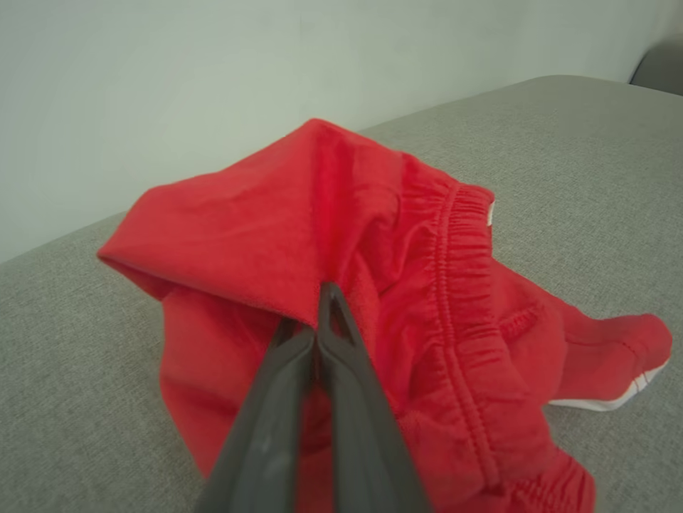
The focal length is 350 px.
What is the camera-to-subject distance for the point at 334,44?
0.380m

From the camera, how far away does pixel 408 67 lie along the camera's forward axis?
1.476 ft

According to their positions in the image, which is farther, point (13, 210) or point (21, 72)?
point (13, 210)

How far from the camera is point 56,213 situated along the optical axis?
30.5cm

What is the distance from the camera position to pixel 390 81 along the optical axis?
0.446m

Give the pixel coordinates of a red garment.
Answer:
[274,220]

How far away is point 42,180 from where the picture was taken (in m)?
0.286

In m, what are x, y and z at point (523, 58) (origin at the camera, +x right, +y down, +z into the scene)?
(0.295, -0.319, 0.584)

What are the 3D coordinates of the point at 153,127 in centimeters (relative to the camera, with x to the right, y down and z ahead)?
(-17.1, -11.7, 32.0)

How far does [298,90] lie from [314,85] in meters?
0.020

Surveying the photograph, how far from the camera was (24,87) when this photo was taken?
0.250m

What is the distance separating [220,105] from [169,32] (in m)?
0.070

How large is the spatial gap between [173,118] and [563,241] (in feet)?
1.092

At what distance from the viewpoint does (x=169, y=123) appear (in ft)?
1.068

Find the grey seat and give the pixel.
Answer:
[622,178]

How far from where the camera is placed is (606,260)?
0.205 meters

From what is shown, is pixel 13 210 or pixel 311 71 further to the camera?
pixel 311 71

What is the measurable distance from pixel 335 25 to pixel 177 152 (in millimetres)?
206

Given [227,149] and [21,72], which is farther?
[227,149]
